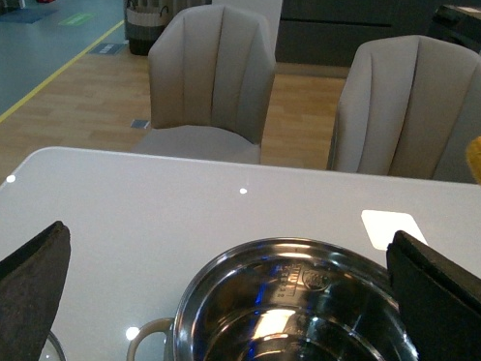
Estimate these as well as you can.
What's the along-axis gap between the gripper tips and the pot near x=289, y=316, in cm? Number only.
18.9
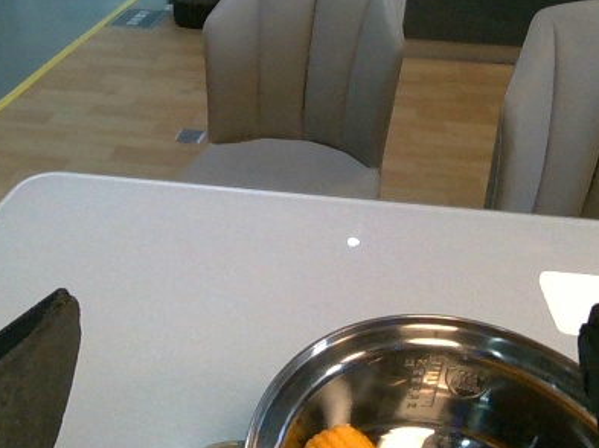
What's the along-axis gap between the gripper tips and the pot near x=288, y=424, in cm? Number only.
15.3
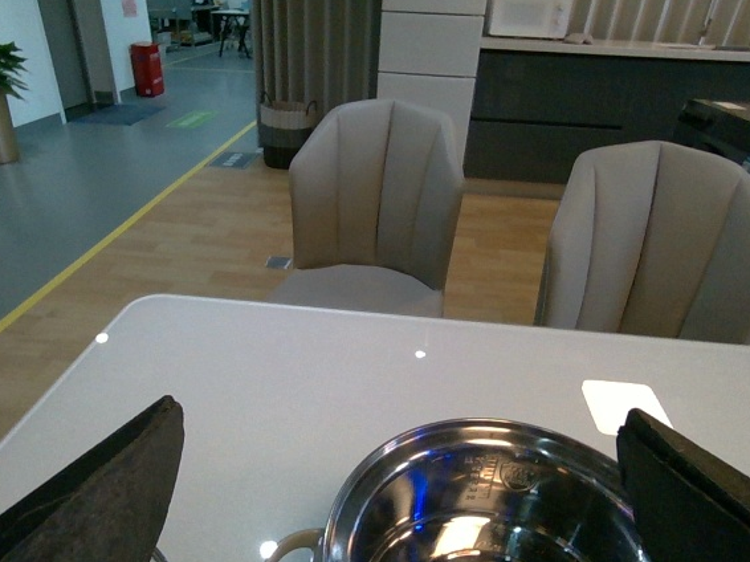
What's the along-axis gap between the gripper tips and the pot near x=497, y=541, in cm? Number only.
18.3
